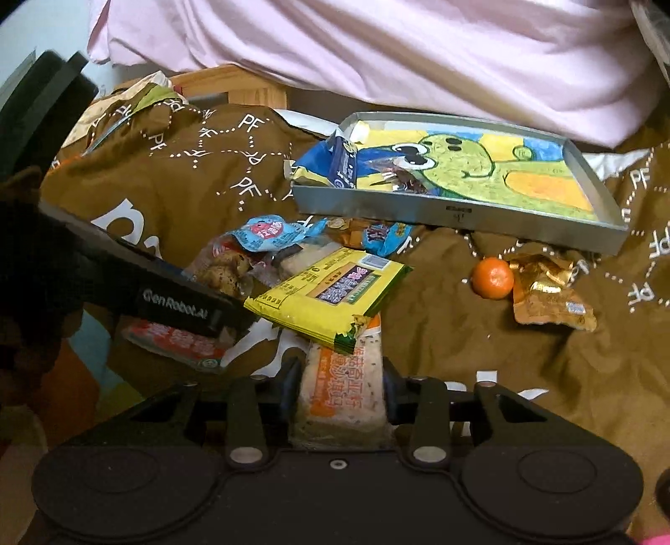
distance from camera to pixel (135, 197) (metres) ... 0.25
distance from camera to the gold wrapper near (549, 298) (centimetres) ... 18
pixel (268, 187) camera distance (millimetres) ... 344
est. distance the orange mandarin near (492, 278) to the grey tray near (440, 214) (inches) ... 3
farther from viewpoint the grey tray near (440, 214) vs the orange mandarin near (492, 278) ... grey tray
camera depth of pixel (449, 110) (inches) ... 16
